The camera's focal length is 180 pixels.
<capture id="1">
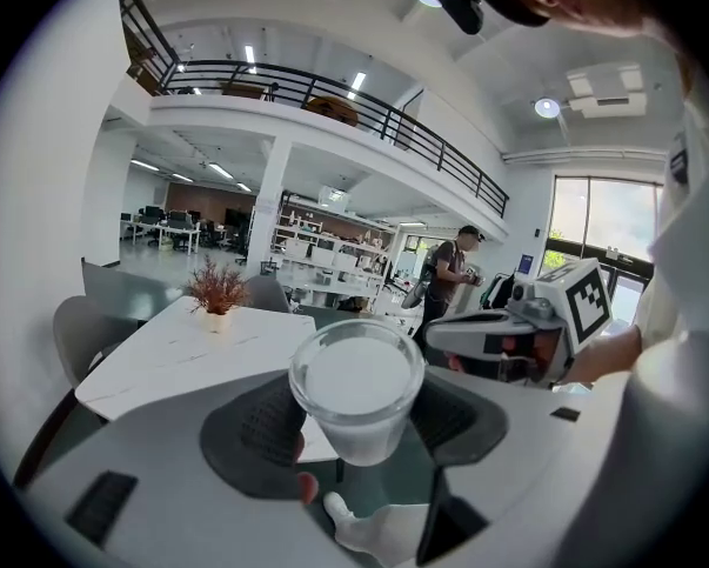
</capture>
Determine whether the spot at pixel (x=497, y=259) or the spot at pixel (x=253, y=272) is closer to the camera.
The spot at pixel (x=253, y=272)
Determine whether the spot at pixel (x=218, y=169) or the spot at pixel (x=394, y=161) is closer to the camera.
The spot at pixel (x=394, y=161)
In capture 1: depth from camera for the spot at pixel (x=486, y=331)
Approximately 0.14 m
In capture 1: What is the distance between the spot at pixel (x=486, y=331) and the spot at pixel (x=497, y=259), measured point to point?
Approximately 5.33 m
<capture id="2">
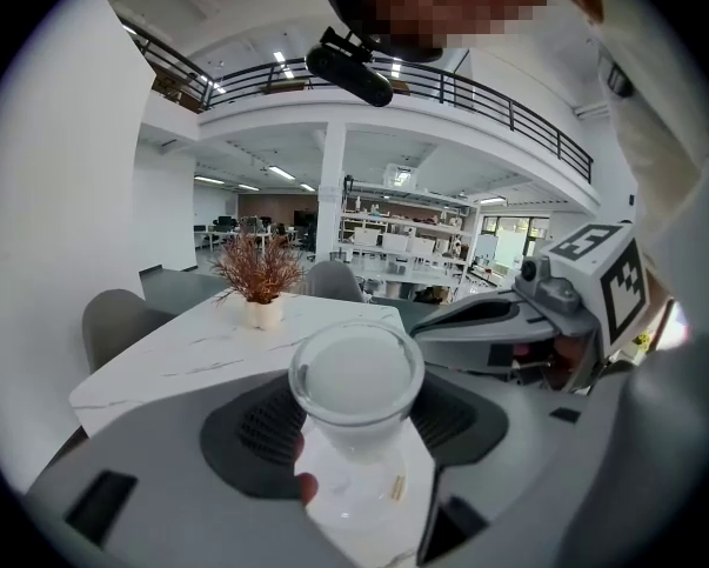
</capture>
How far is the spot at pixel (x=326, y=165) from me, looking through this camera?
Approximately 1.97 m
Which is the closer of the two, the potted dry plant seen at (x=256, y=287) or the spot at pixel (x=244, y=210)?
The potted dry plant seen at (x=256, y=287)
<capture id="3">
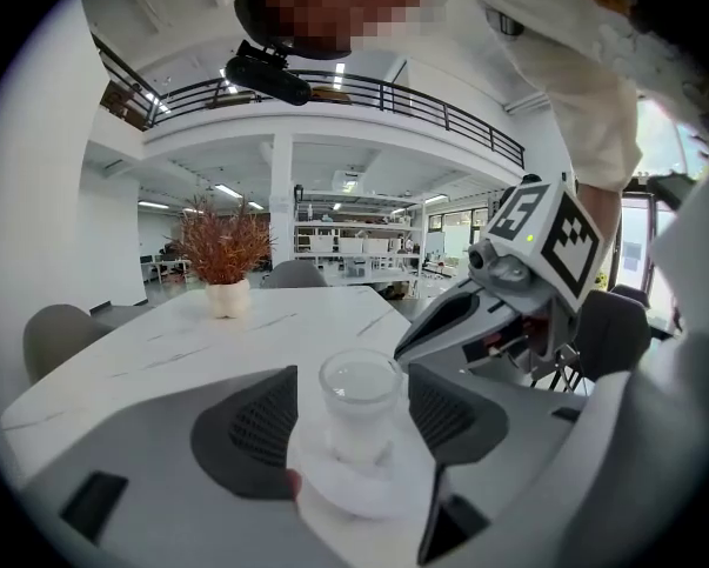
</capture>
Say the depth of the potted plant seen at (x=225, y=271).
Approximately 0.32 m
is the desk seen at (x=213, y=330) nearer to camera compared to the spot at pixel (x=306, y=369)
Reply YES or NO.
NO
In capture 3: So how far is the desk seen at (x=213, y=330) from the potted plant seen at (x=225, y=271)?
Approximately 0.12 m
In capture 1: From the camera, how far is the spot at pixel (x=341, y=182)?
Approximately 3.82 m
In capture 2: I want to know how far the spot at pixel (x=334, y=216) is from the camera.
Approximately 2.17 m
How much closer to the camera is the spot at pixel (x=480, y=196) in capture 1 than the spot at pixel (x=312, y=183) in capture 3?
0.83 m
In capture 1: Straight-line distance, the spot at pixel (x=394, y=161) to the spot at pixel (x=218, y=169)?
Approximately 3.86 m
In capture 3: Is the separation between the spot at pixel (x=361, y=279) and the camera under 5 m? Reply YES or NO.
YES
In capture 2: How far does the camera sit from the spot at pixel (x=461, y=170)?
Approximately 2.98 m
